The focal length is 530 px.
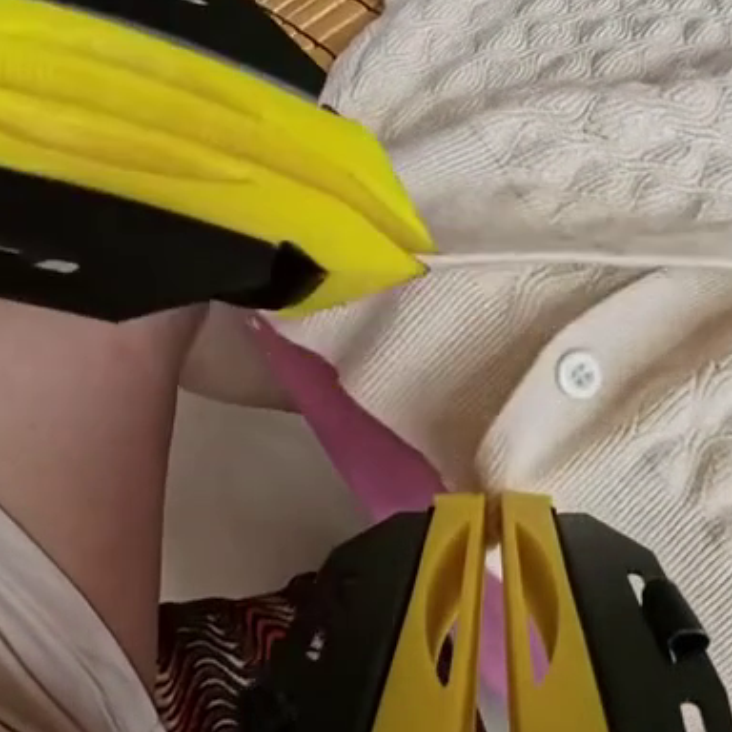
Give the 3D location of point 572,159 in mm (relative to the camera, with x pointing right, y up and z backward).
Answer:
(83, 93, -216)

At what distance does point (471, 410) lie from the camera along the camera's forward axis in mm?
203

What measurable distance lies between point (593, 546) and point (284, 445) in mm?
884

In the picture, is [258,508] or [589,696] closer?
[589,696]

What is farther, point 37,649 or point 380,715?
point 37,649

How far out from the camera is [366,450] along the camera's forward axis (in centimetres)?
24.6

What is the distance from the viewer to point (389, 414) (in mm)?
221

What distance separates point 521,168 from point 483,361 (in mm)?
90

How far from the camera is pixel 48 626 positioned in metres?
0.230

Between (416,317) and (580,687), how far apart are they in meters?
0.174

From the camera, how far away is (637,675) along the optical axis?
2.37 inches

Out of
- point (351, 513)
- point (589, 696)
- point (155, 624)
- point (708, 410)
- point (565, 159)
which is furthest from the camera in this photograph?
point (351, 513)

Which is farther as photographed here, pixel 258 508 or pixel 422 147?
pixel 258 508

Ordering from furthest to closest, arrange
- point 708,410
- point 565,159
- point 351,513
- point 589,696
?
1. point 351,513
2. point 565,159
3. point 708,410
4. point 589,696

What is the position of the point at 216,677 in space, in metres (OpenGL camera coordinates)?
(-0.116, -0.209, -0.334)

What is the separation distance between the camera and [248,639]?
38.6cm

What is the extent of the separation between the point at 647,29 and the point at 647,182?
111 millimetres

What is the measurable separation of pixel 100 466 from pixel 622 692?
310mm

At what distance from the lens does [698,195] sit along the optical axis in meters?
0.187

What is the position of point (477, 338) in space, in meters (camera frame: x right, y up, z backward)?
(0.043, 0.011, -0.210)

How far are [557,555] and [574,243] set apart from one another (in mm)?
151

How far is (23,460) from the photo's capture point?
0.853ft

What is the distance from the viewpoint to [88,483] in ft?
0.950
